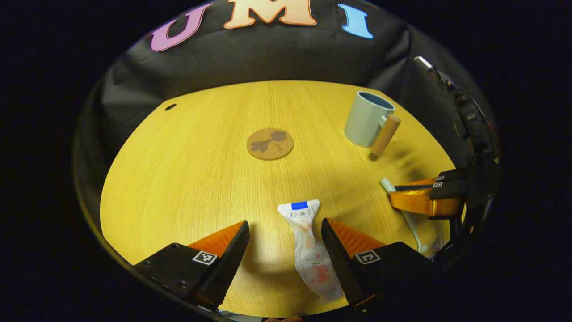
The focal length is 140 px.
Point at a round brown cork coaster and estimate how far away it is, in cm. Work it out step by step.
Position in the image: (271, 141)
Endpoints: (246, 144), (293, 144)
Apparent size = 293 - 246 = 47 px
Physical size ~ 7.8 cm
Depth = focal length * physical size / apparent size = 140 * 7.8 / 47 = 23.2 cm
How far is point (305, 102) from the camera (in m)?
0.359
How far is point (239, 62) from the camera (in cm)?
39.0
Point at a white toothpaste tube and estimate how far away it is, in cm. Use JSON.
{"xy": [313, 262], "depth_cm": 11.0}
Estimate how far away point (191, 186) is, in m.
0.182
